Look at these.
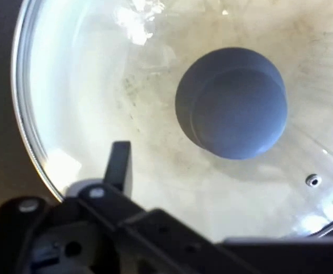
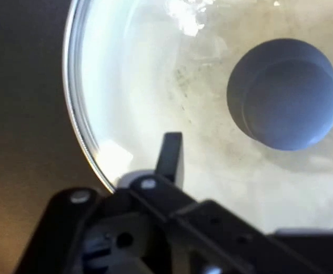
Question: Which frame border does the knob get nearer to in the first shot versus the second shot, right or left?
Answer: left

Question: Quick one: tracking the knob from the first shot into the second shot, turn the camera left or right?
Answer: right

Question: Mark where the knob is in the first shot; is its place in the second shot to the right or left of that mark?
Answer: right

